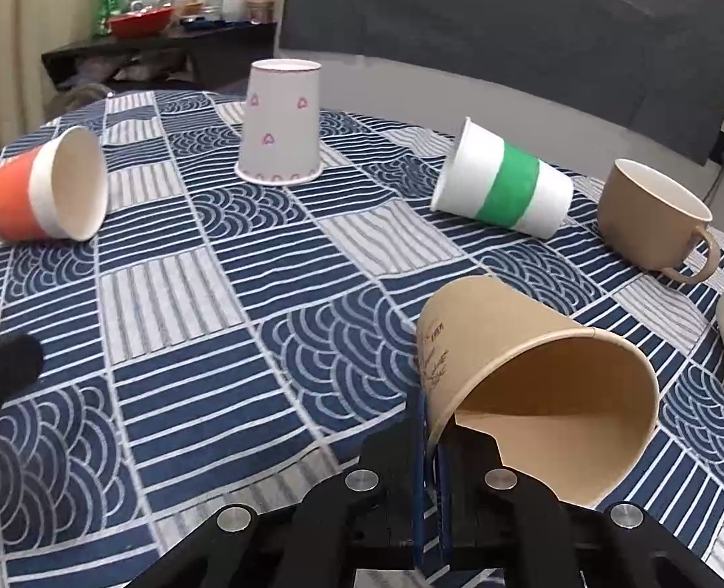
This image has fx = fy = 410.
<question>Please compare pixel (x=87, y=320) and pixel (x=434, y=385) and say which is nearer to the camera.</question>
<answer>Pixel (x=434, y=385), by the look of it.</answer>
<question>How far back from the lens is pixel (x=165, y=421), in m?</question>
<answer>0.149 m, roughly.</answer>
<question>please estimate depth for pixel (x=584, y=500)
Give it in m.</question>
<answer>Estimated at 0.104 m.</answer>
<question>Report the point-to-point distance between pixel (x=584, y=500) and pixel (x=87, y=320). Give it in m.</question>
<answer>The distance is about 0.235 m.</answer>
